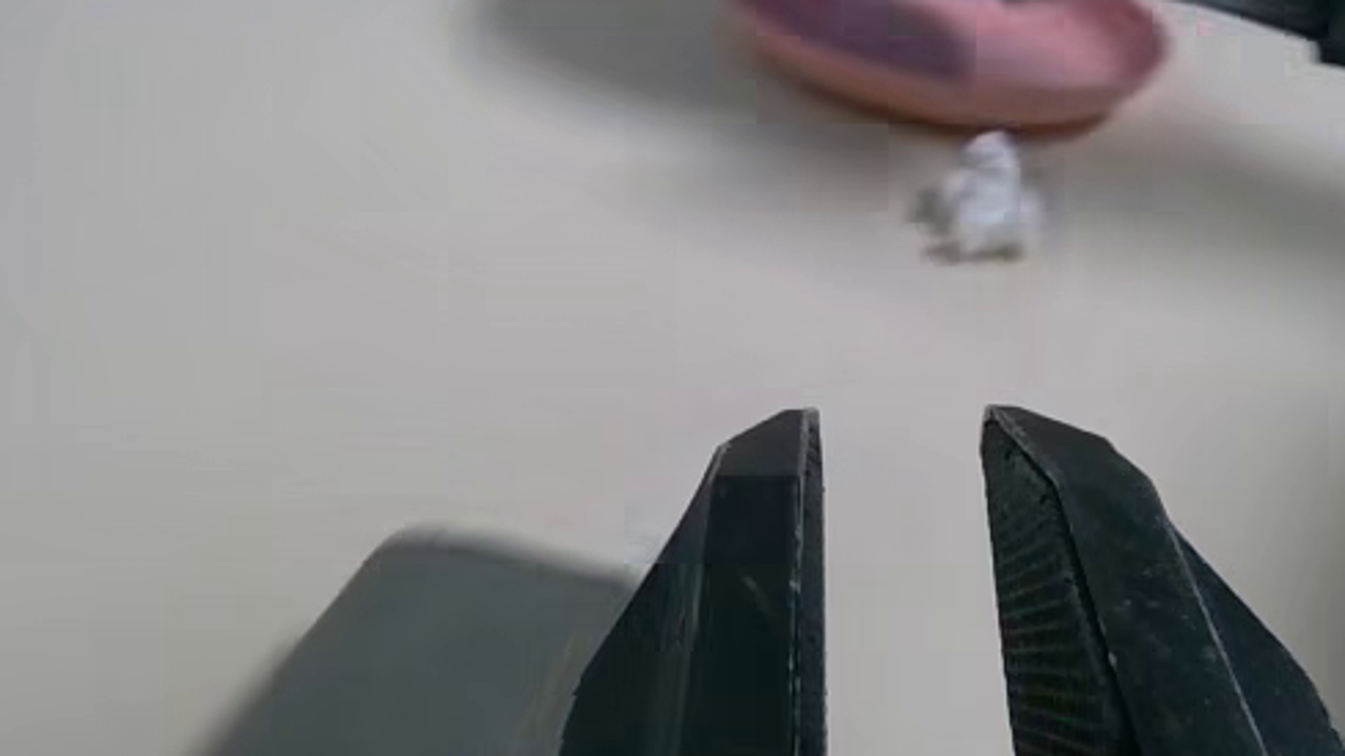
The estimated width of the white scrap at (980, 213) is 3 centimeters.
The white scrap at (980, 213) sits 34 centimeters from the camera.
